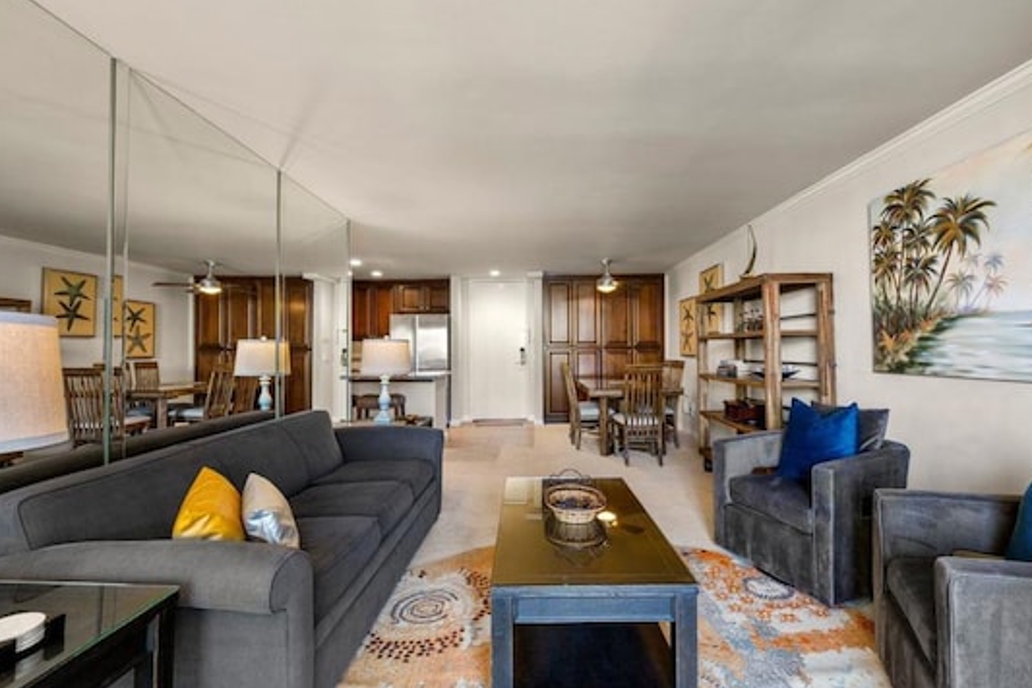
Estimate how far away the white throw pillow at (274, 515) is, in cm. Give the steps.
Endpoints: (253, 472), (275, 544)
Physical size ≈ 25.7 cm
Size in pixels = sqrt((275 - 253)^2 + (544 - 472)^2) = 75 px
Focal length ≈ 470 px
Depth = focal length * physical size / size in pixels = 470 * 25.7 / 75 = 161.1 cm
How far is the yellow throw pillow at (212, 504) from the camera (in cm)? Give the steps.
Endpoints: (209, 467), (209, 540)
Physical size ≈ 23.6 cm
Size in pixels = 540 - 467 = 73 px
Depth = focal length * physical size / size in pixels = 470 * 23.6 / 73 = 151.9 cm
